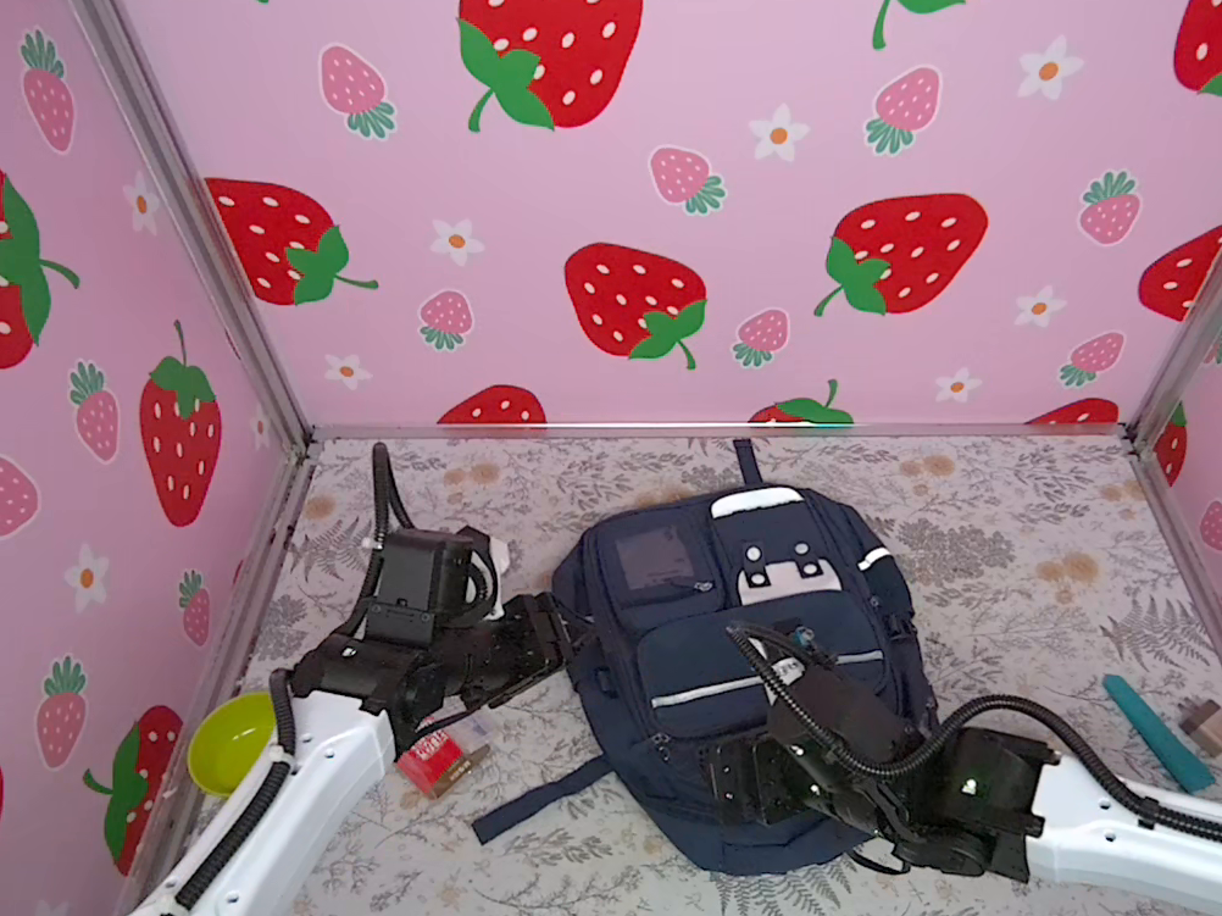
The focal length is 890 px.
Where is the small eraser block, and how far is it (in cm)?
(1216, 729), 93.4 cm
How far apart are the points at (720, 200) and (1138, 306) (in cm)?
55.6
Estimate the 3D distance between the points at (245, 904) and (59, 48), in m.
0.79
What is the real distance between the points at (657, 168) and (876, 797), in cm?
72.7
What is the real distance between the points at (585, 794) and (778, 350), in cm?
62.0
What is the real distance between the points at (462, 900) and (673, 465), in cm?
60.0
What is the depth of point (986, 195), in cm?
102.3
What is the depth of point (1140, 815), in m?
0.49
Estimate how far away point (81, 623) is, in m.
0.83
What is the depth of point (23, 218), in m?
0.76
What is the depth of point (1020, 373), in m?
1.21
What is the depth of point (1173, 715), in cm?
96.8
